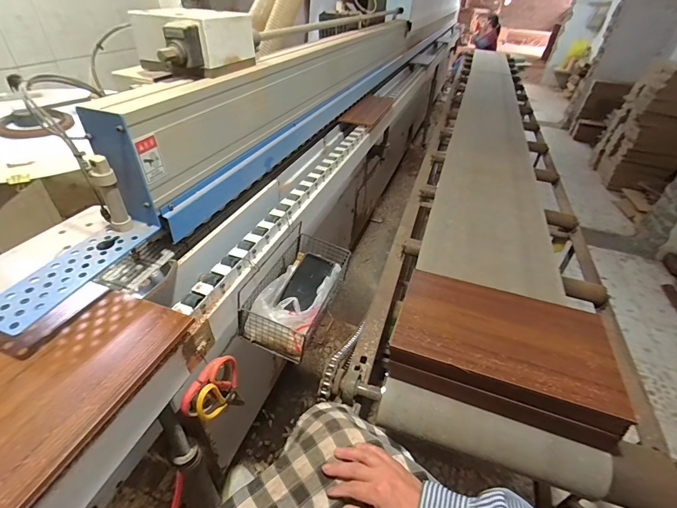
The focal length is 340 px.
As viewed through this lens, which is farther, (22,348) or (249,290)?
(249,290)

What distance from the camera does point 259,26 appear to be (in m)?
1.675

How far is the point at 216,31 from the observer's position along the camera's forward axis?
0.593 meters

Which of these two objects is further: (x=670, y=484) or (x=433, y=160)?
(x=433, y=160)

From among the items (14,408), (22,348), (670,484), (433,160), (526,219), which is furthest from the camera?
(433,160)

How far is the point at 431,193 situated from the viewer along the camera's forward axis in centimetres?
141.2

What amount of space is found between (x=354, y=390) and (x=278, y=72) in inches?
28.38

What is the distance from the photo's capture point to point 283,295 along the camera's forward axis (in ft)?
2.470

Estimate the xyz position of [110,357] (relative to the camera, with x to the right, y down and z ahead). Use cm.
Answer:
(-28.4, 13.0, 42.5)

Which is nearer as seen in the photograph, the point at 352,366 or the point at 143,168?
the point at 143,168

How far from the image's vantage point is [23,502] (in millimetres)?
303

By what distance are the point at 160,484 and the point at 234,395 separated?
78.5 cm

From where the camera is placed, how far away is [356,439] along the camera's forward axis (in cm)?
53.6

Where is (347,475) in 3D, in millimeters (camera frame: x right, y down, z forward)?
(13, 315, 484)

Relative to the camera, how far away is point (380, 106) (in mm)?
1403

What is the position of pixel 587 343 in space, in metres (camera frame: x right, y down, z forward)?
(0.473, 0.170, 0.646)

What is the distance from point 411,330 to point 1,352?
0.600 m

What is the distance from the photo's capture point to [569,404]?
555mm

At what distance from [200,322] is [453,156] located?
1.458 m

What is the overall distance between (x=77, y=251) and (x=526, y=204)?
141.3 cm

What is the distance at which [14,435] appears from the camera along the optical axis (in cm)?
34.8

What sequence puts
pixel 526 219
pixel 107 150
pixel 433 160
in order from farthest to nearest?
pixel 433 160
pixel 526 219
pixel 107 150

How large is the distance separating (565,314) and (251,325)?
63.9 centimetres
